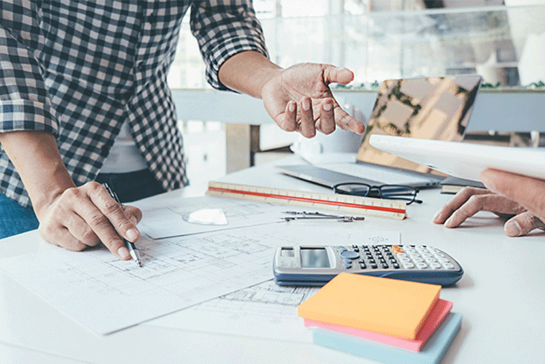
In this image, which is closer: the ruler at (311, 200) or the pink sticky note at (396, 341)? the pink sticky note
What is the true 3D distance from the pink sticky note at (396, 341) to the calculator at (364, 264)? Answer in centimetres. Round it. around 11 cm
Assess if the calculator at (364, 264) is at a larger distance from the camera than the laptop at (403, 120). nope
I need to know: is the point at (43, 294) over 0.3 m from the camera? yep
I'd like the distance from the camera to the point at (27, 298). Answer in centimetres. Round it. around 58 cm
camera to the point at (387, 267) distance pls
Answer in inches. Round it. around 23 in
